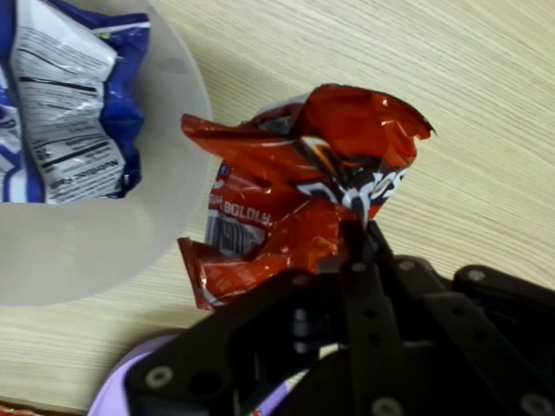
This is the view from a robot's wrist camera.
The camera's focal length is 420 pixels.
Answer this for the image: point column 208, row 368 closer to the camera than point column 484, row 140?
yes
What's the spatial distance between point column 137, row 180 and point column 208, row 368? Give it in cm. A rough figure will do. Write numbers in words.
twenty-one centimetres
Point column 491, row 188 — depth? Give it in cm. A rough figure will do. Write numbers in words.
forty-two centimetres
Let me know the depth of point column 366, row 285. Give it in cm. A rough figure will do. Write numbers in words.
eleven centimetres
